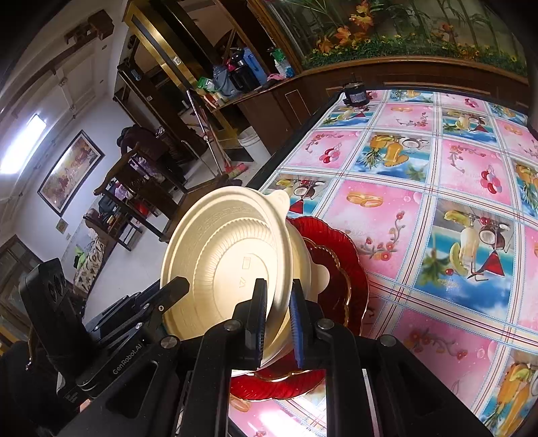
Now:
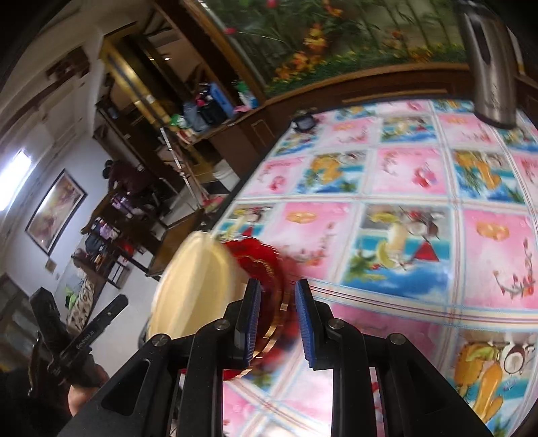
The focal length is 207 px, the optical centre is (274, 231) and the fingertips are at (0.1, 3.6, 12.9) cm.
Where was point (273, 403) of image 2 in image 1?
[322, 418]
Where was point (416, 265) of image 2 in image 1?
[485, 276]
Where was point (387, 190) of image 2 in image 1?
[456, 187]
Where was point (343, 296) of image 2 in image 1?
[415, 301]
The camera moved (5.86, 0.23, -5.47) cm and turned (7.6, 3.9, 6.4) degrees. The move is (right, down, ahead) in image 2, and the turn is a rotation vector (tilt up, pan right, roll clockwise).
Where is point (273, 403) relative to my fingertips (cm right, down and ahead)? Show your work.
Same point in image 1: (322, 418)
Lens distortion: too large to triangulate
Depth ≈ 16.5 cm
Right of the camera ≈ -0.1 cm
Down from the camera ≈ 18.4 cm
Offset = (right, down, depth) - fingertips = (-0.1, 18.4, 16.5) - (0.1, 3.6, 12.9) = (-0.2, 14.8, 3.6) cm
Between the fingers? no
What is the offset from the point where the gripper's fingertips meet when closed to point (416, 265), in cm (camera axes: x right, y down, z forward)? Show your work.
Same point in image 1: (485, 276)
Lens distortion: too large to triangulate
Depth ≈ 18.9 cm
Right of the camera ≈ 15.8 cm
Down from the camera ≈ 3.7 cm
Offset = (right, down, depth) - fingertips = (15.8, 3.7, 18.9) - (0.1, 3.6, 12.9) = (15.7, 0.1, 6.0) cm
Between the fingers? no
